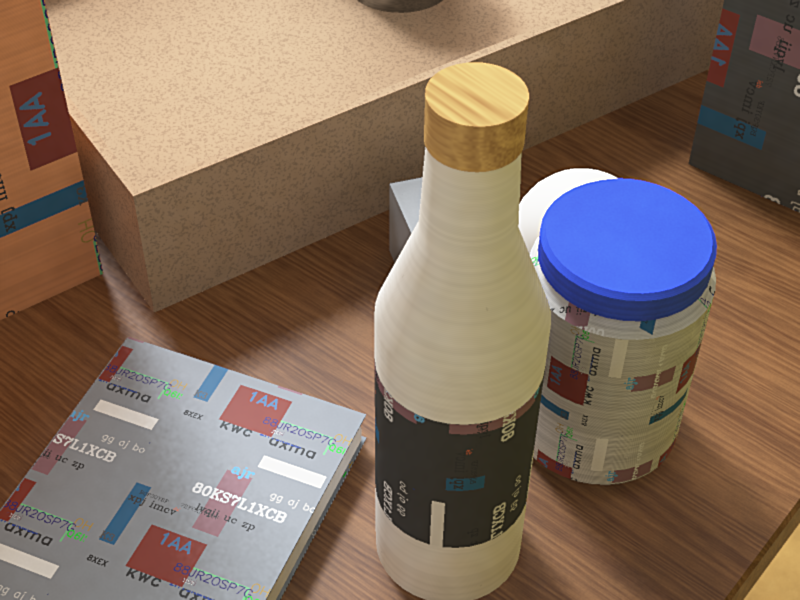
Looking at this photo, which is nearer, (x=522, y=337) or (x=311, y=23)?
(x=522, y=337)

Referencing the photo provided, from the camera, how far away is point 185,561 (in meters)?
0.524

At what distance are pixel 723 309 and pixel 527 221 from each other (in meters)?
0.111

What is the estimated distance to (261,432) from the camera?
0.568 meters

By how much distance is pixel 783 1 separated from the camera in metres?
0.623

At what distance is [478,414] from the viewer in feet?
1.462

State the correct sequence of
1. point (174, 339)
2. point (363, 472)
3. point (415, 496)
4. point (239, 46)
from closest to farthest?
1. point (415, 496)
2. point (363, 472)
3. point (174, 339)
4. point (239, 46)

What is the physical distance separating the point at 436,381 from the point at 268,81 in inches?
14.52

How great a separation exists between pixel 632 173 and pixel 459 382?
0.313m

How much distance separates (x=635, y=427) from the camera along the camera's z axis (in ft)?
1.767

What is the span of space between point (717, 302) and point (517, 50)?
0.525ft

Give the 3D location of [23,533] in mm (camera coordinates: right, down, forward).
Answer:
(-150, 93, 532)

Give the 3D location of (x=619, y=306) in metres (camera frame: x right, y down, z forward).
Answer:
(0.081, 0.002, 0.491)

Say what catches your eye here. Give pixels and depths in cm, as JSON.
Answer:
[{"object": "bottle", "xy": [460, 350], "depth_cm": 42.7}]

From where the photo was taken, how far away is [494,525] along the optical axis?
49.9cm

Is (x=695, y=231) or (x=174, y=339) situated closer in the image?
(x=695, y=231)

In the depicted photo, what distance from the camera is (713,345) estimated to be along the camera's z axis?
629 mm

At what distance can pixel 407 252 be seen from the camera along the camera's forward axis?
1.411 ft
